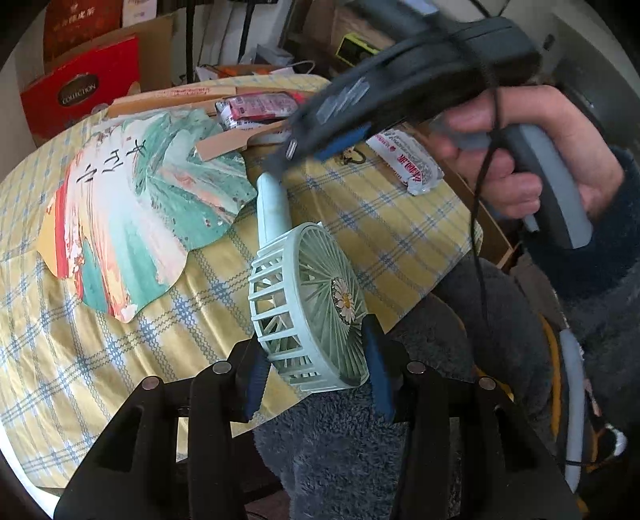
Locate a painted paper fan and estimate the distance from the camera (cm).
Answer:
(136,208), 14.7 cm

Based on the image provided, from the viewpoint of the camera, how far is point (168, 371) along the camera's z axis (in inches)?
4.58

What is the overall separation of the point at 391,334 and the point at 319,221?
0.344 feet

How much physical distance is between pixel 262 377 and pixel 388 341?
0.053 meters

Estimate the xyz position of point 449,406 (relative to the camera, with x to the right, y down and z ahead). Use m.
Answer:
(0.044, 0.050, 0.063)

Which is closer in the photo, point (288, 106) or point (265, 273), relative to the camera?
point (265, 273)

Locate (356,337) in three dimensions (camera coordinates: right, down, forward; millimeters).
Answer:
(19, 39, 116)

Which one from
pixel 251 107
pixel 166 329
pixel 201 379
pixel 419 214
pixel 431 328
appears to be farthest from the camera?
pixel 419 214

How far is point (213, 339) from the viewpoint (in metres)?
0.134

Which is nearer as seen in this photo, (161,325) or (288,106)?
(161,325)

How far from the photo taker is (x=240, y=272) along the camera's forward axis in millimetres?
161

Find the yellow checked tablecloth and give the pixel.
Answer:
[80, 360]

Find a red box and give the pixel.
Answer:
[80,88]

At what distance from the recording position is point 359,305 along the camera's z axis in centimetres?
13.5

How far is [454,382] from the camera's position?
71 millimetres

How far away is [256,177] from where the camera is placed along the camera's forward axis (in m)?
0.205

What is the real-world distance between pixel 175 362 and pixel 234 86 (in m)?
0.355

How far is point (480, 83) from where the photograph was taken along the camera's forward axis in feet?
0.229

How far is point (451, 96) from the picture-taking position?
0.082m

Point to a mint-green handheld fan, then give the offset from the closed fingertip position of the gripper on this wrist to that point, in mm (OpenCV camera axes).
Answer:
[308,304], offset (-3, -17, -36)

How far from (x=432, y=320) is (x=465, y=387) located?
11.2cm
